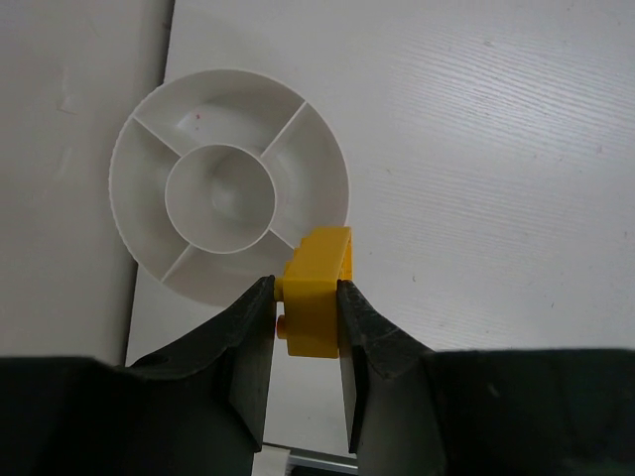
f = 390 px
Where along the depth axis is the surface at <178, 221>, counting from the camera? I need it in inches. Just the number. 8.7
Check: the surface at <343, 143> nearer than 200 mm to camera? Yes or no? no
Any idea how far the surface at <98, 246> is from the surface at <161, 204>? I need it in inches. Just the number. 2.4
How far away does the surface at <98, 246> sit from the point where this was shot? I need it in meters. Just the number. 0.291
